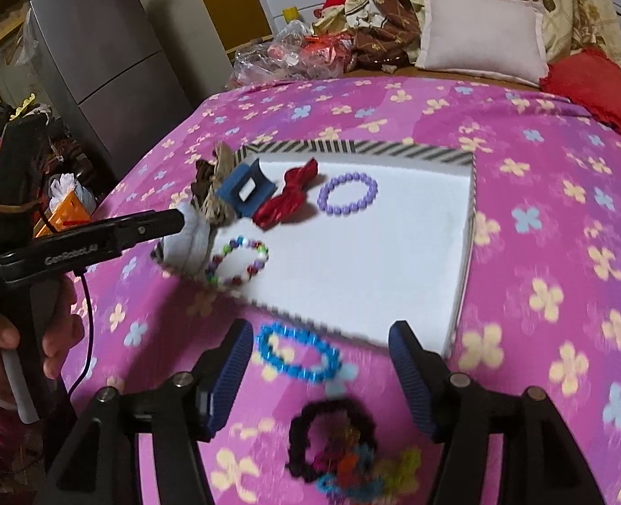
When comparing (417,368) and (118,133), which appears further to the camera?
(118,133)

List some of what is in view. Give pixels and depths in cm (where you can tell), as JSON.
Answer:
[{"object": "black scrunchie", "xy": [301, 442], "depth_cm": 16.4}, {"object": "tray", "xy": [458, 285]}, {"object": "blue bead bracelet", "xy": [296, 353]}, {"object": "pink bedspread", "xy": [557, 196]}]

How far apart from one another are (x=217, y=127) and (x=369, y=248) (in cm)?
55.9

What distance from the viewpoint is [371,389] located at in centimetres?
18.0

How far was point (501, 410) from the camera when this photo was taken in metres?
0.059

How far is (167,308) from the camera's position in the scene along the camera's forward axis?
0.957 feet

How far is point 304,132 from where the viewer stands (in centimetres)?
46.1

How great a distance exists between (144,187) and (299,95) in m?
0.436

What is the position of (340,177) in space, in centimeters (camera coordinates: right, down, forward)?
(3.6, -9.0, 32.5)

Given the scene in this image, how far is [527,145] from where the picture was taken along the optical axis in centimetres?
28.6

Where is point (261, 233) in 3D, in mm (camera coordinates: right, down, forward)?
(-57, -22, 317)

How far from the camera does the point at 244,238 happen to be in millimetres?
310

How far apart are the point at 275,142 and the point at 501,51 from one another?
2.296 ft

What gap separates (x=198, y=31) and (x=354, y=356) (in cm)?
177.9

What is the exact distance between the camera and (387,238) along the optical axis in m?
0.259

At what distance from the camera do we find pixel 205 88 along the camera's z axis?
147.7 centimetres

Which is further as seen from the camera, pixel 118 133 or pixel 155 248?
pixel 118 133

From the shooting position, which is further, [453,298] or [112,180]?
[112,180]
